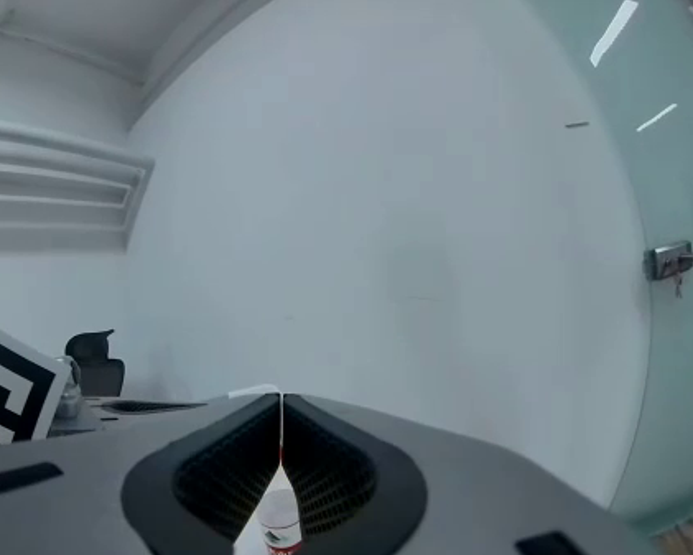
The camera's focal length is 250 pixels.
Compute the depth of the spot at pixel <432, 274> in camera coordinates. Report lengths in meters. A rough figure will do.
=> 0.75
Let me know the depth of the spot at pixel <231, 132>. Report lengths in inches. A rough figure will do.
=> 37
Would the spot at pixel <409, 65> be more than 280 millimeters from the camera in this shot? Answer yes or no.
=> Yes
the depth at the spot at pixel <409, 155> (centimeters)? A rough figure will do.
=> 74
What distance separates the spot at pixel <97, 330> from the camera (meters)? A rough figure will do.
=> 1.06
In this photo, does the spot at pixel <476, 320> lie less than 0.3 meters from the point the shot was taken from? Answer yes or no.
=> No
